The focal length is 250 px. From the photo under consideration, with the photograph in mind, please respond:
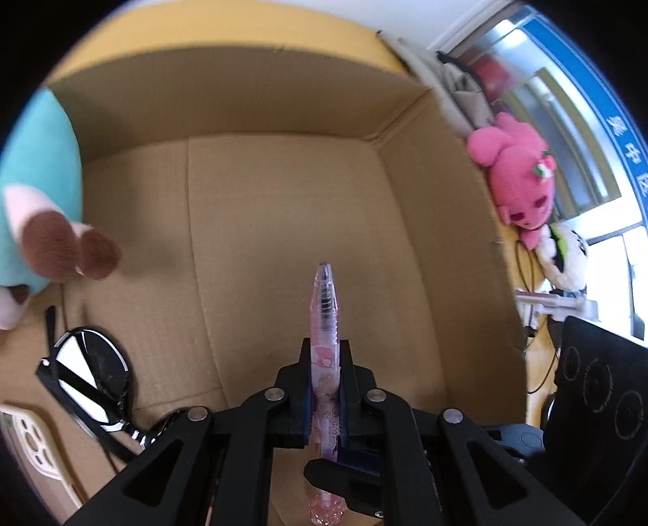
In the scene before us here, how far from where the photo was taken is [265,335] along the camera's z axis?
0.131m

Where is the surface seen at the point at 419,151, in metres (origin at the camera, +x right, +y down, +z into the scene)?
(0.073, -0.100, 0.165)

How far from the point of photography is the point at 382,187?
0.196 m

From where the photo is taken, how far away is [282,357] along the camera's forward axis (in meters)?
0.132

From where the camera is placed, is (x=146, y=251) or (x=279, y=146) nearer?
(x=146, y=251)

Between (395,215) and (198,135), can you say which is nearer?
(198,135)

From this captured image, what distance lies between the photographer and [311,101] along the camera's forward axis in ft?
0.438

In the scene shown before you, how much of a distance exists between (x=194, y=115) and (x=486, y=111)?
1.766 feet

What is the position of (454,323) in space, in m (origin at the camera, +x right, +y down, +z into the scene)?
(0.098, 0.033, 0.170)

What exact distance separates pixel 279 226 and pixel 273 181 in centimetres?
3.3

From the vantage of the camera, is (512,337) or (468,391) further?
(468,391)

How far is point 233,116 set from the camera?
0.124m

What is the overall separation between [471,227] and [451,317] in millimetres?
70

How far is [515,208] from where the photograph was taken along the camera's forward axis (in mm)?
282

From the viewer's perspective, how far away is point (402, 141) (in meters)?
0.176

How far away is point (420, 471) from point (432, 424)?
2.5cm

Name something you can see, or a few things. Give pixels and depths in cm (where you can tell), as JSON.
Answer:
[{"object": "white phone case", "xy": [28, 441]}, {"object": "white plush", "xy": [563, 259]}, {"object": "clear pink pen", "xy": [324, 308]}, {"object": "open cardboard box", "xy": [243, 93], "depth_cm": 10.8}, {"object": "pink plush", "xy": [519, 178], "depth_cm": 25.6}]

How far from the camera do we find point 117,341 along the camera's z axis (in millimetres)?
93
